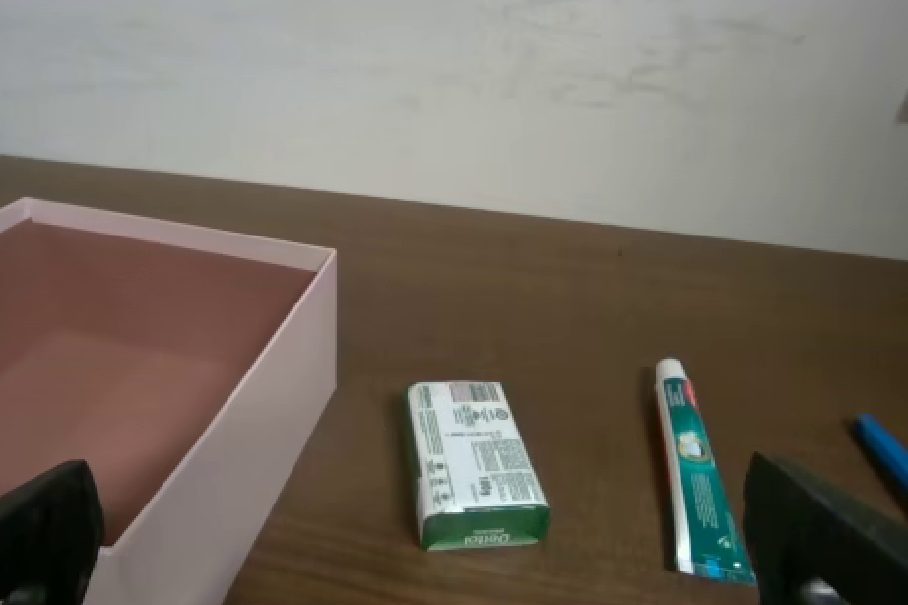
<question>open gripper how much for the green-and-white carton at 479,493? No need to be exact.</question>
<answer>About 5 centimetres.</answer>
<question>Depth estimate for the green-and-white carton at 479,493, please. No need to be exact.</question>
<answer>About 28 centimetres.</answer>
